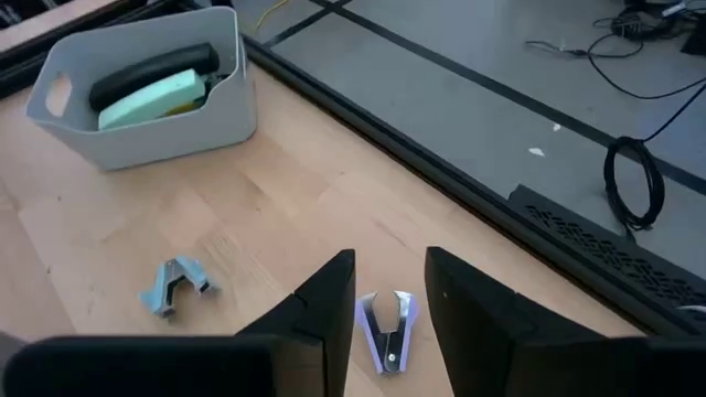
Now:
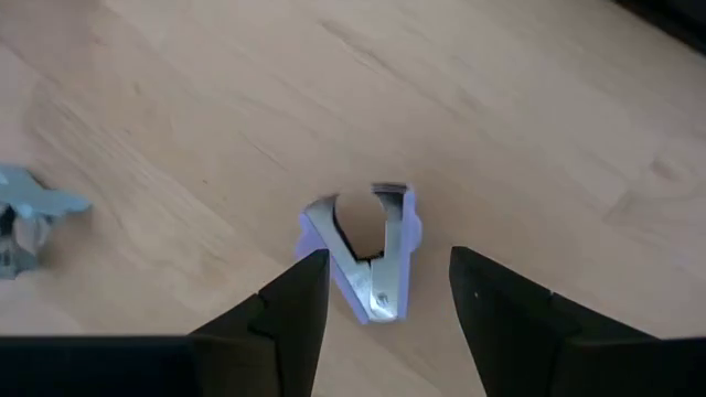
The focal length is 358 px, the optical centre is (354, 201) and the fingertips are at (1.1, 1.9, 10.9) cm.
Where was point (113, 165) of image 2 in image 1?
[244, 268]
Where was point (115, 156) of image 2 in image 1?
[247, 263]
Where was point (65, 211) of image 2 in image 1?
[214, 284]
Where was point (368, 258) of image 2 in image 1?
[387, 333]
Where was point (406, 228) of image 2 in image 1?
[410, 312]
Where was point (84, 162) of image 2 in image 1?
[227, 264]
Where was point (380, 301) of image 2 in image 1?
[390, 360]
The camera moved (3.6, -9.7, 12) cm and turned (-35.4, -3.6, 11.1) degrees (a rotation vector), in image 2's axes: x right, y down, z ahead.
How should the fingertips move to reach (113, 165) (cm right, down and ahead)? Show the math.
Match in image 1: (244, 268)
Lens distortion: small
Corrected for the turn = (244, 268) rotated by (35.4, 3.6, -11.1) degrees = (255, 58)
Disparity in x = 255 - 113 = 142 px
Pixels from centre = 255 - 354 = -99 px
Depth = (focal length * move right - pixels from centre * move ahead) / disparity = (358 * 3.6 - (-99) * 12) / 142 = (1288.8 - (-1188)) / 142 = 2476.8 / 142 = 17.4 cm
Right of the camera ≈ -11.9 cm
Down from the camera ≈ -1.7 cm
From the fingertips = (right, down, depth) - fingertips = (-11.9, -1.7, 17.4) - (1.1, 1.9, 10.9) = (-13.0, -3.6, 6.5) cm
Would closing now pinch that exact spot? no
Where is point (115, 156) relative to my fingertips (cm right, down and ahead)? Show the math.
Match in image 1: (247, 263)
Lens distortion: small
Corrected for the turn = (247, 263) rotated by (35.4, 3.6, -11.1) degrees = (257, 52)
Disparity in x = 257 - 115 = 142 px
Pixels from centre = 257 - 354 = -97 px
Depth = (focal length * move right - pixels from centre * move ahead) / disparity = (358 * 3.6 - (-97) * 12) / 142 = (1288.8 - (-1164)) / 142 = 2452.8 / 142 = 17.3 cm
Right of the camera ≈ -11.7 cm
Down from the camera ≈ -2.2 cm
From the fingertips = (right, down, depth) - fingertips = (-11.7, -2.2, 17.3) - (1.1, 1.9, 10.9) = (-12.8, -4.1, 6.4) cm
Would closing now pinch that exact spot? no
